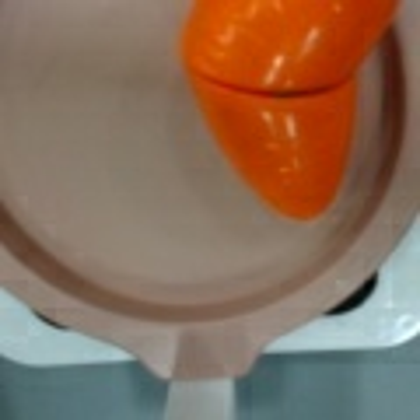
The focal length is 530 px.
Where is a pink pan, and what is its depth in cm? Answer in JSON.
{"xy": [106, 176], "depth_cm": 14.5}
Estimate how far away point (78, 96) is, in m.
0.136
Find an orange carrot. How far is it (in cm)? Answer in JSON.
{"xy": [281, 113], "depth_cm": 10.4}
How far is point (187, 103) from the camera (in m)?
0.135
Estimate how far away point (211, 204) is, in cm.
14.7
